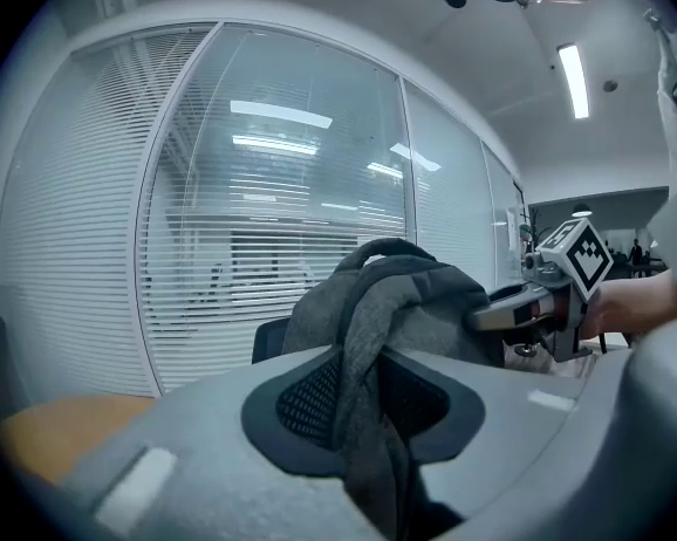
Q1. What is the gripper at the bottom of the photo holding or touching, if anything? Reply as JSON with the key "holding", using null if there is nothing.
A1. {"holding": "a dark grey fabric strap"}

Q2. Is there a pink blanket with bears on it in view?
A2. No, there is no pink bear blanket in view.

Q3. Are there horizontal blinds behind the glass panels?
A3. Yes, horizontal blinds can be seen behind the glass panels.

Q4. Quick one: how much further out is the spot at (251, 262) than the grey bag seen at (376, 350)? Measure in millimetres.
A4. 422 mm

